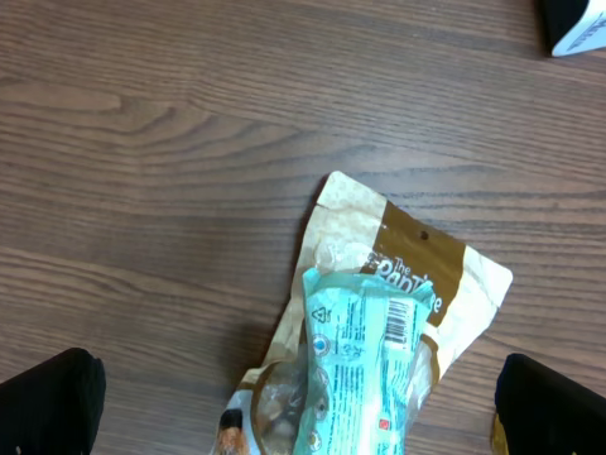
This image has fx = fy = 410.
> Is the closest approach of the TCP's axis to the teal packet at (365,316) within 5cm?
No.
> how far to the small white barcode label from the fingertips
I estimate 16cm.
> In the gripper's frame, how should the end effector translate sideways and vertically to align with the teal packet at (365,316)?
It's 4cm right and 8cm down.
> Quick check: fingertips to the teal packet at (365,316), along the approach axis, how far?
12cm ahead.
